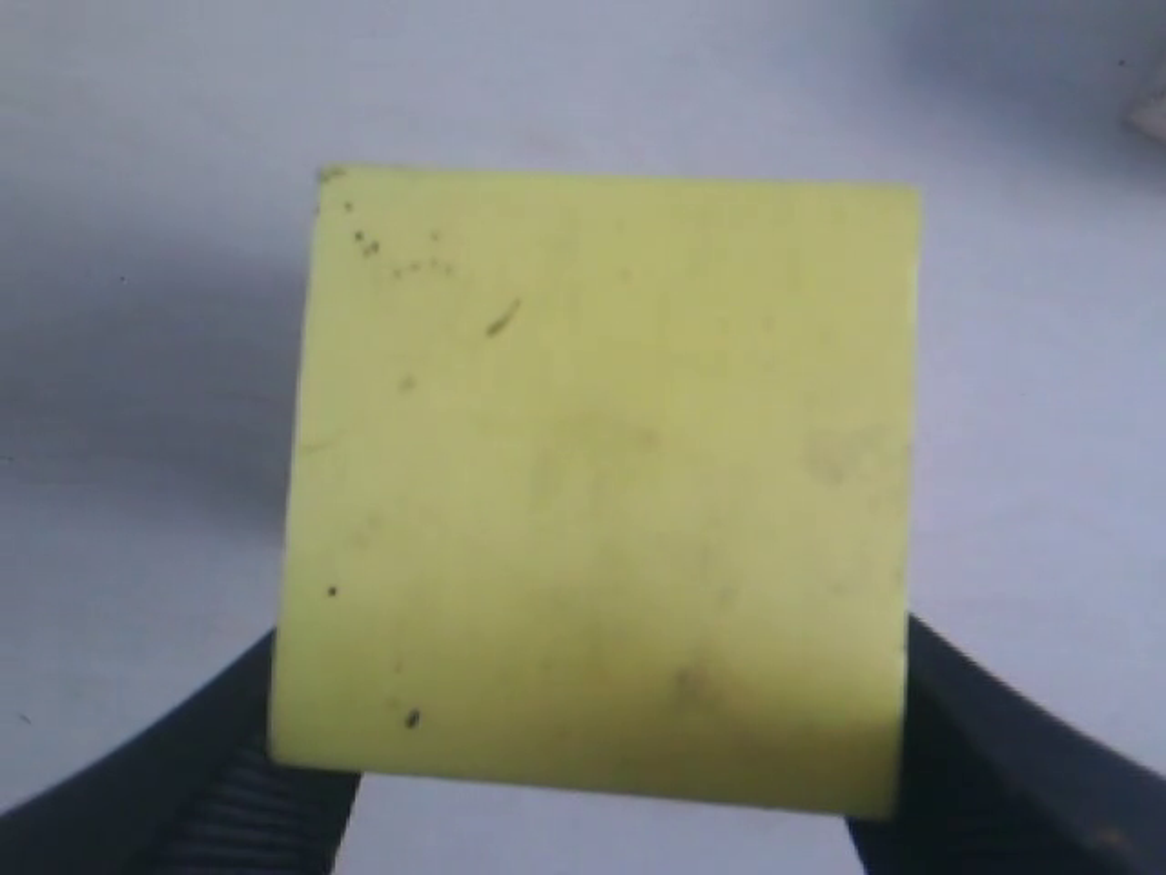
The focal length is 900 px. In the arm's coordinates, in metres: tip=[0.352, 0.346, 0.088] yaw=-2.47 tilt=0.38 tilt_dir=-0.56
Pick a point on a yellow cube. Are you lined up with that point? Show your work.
Yellow cube: pixel (594, 485)
Where the gripper would land: (636, 538)
Gap right in the picture ≈ 0.004 m
Gap up in the picture ≈ 0.026 m
Picture right, in the arm's axes = (cos(yaw), sin(yaw)) = (cos(-2.47), sin(-2.47)) = (-0.783, -0.622)
Picture up, in the arm's axes = (-sin(yaw), cos(yaw)) = (0.622, -0.783)
Move = gap right * picture right + gap up * picture up = 0.004 * (-0.783, -0.622) + 0.026 * (0.622, -0.783) = (0.013, -0.023) m
Goal = tip + move = (0.352, 0.346) + (0.013, -0.023) = (0.365, 0.323) m
Length of the move = sqrt(0.013^2 + (-0.023)^2) = 0.026 m
Lined up (within 0.02 m)? 0.026 >= 0.02, so no
